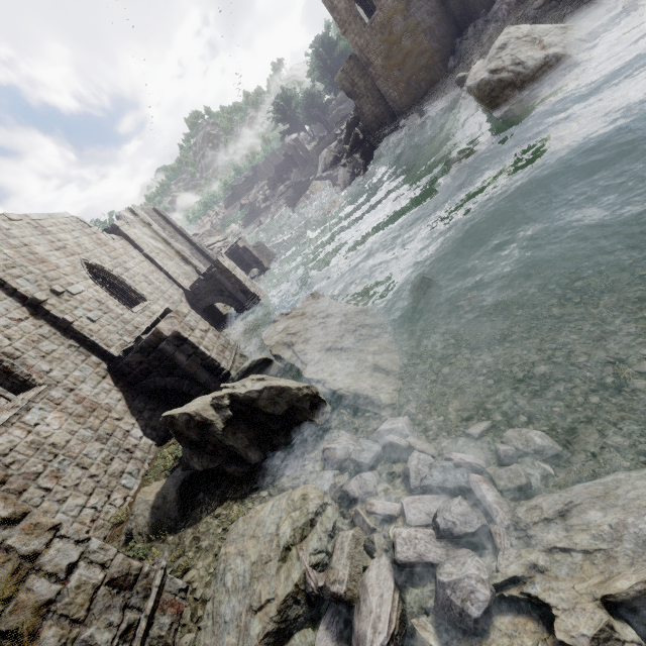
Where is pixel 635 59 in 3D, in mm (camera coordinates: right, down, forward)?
(11531, -9742, 11922)

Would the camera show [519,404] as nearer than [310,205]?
Yes

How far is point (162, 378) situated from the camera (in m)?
11.8

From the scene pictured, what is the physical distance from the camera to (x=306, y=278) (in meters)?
17.7

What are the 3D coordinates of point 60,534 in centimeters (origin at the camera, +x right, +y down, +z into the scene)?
(-404, 325, 496)

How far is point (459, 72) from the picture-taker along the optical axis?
23578 millimetres

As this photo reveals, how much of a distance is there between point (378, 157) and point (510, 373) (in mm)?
29380

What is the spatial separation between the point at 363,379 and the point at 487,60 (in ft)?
52.8

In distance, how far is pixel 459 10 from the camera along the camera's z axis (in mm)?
25500

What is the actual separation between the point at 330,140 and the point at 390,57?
20954 millimetres

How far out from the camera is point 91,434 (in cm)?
939

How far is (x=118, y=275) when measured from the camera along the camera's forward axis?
16.3 metres

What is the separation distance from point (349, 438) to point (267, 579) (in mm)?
2923

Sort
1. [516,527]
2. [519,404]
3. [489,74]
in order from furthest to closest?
[489,74] > [519,404] > [516,527]

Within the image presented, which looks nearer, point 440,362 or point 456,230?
point 440,362

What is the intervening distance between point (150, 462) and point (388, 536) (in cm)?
851

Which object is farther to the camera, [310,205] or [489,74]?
[310,205]

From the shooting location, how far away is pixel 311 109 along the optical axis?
208 feet

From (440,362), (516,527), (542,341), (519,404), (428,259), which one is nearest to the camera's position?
(516,527)

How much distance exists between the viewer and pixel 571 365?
5676 millimetres

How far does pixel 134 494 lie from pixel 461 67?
31.7 m

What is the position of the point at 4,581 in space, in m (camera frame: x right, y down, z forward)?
(-4.11, 3.34, 4.17)

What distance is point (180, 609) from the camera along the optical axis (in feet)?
18.2
